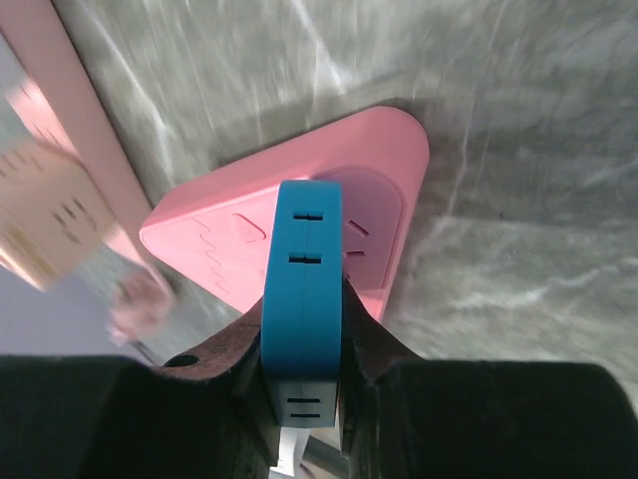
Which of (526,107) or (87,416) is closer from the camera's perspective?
(87,416)

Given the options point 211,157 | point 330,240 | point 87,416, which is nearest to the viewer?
point 87,416

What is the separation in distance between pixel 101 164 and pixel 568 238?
23.6 centimetres

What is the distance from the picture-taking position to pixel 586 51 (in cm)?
9.1

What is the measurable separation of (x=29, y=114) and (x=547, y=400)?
0.866 feet

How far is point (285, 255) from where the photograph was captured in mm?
93

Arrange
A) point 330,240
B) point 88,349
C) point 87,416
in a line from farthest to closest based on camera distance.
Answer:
point 88,349 → point 330,240 → point 87,416

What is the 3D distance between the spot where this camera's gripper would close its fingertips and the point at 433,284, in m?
0.061

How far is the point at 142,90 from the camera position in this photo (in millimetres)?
191

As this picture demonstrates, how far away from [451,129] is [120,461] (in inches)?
4.67

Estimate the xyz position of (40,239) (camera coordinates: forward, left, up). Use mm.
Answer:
(205, 151, -1)

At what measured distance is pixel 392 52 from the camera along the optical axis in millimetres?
115

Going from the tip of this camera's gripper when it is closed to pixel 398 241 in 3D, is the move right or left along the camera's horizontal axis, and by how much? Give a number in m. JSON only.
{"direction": "right", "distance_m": 0.028}

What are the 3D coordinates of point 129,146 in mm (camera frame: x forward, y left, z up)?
(236, 120, 55)

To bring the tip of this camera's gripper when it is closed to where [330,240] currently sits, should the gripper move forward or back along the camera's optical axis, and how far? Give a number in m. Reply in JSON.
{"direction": "back", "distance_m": 0.053}

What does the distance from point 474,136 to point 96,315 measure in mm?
748

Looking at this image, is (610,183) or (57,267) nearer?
(610,183)

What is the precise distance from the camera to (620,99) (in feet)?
0.309

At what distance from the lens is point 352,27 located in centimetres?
11.6

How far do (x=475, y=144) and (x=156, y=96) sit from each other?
0.493ft

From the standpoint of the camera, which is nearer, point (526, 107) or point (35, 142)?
point (526, 107)

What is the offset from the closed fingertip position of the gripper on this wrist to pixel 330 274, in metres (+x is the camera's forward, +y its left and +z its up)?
(-0.059, -0.006, 0.010)

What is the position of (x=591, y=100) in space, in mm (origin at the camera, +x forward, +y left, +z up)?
(97, -67, 34)

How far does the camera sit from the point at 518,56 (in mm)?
99

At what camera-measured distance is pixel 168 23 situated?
15.2 centimetres

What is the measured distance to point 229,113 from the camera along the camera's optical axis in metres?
0.170

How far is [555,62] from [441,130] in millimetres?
36
